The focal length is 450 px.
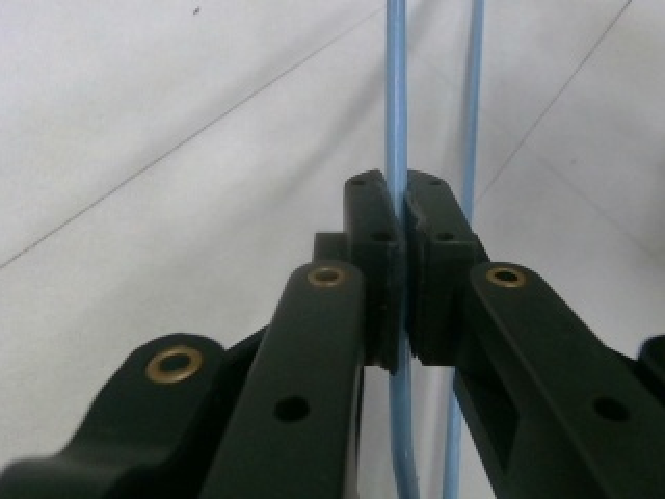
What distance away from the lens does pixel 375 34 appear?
208mm

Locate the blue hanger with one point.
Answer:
(397, 115)

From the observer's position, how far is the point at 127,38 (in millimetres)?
171

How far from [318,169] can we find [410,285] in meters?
0.084

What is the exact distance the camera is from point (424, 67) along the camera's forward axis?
0.683ft

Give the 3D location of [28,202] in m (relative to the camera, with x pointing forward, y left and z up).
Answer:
(0.137, 0.089, 0.014)

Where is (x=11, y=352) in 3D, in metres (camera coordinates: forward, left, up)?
(0.120, 0.082, -0.026)

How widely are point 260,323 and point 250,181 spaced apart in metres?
0.050

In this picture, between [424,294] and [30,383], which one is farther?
[30,383]

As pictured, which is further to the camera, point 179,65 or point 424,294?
point 179,65

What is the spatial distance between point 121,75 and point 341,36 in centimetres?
9.4

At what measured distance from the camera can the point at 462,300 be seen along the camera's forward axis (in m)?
0.086

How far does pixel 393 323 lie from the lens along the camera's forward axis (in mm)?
92

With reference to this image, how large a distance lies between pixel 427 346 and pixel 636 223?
6.72 inches

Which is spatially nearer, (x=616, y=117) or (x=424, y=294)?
(x=424, y=294)

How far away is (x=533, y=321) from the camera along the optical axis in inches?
2.61

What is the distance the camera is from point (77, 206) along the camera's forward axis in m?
0.140

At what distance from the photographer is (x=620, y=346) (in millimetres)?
172
